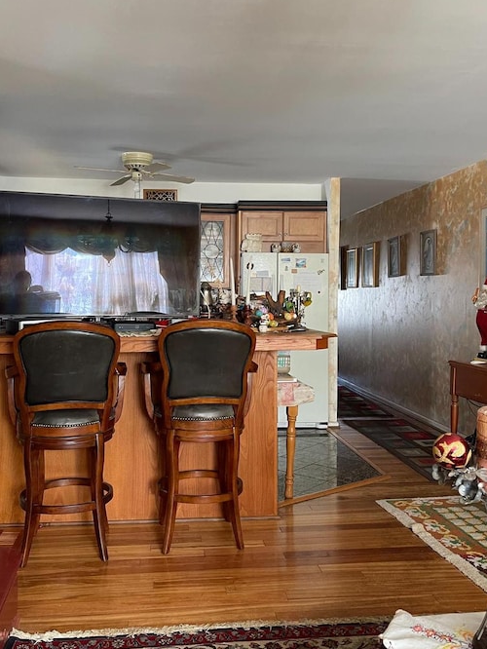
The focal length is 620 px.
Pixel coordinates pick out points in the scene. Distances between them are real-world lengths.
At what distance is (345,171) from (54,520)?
4.00m

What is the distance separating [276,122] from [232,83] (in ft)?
2.71

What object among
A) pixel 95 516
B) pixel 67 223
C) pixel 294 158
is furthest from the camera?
pixel 294 158

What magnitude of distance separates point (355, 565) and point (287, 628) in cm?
66

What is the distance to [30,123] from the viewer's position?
4.20 m

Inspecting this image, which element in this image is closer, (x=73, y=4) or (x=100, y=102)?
(x=73, y=4)

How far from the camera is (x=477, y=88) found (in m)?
3.40

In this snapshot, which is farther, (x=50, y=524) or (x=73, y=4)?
(x=50, y=524)

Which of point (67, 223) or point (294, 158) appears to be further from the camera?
point (294, 158)

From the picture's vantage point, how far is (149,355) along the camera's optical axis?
11.2ft

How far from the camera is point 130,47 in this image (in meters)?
2.86

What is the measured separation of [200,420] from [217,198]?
12.7ft

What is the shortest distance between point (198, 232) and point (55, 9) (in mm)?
1688

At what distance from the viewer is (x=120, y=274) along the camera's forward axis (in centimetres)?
380

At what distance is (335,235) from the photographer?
20.4 feet

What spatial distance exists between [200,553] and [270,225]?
383cm

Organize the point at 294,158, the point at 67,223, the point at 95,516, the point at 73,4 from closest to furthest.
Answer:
the point at 73,4 < the point at 95,516 < the point at 67,223 < the point at 294,158

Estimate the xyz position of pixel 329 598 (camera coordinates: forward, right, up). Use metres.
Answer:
(2.58, 0.35, -1.13)

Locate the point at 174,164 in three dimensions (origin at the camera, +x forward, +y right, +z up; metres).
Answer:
(5.52, -0.62, 1.45)

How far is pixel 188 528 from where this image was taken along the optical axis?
3.36m

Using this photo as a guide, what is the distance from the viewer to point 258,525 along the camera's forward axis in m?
3.39

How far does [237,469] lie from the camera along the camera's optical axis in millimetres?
3151

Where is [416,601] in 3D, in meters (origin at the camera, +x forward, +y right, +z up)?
(2.55, 0.70, -1.13)
